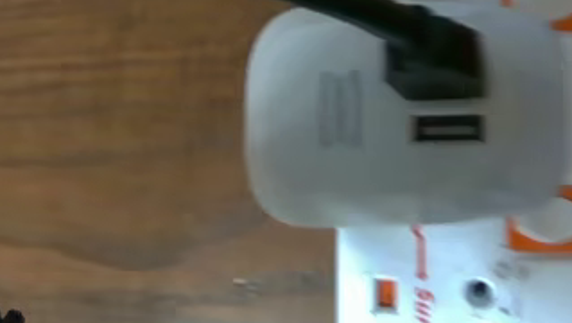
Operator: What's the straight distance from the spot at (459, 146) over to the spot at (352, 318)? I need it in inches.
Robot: 2.4
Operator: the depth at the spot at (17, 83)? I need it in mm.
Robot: 220
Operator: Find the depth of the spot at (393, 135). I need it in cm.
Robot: 11.6
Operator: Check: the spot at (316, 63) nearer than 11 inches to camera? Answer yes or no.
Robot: Yes.
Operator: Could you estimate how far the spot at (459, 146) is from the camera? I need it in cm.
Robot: 11.3
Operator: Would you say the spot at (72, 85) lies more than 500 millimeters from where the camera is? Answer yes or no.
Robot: No.
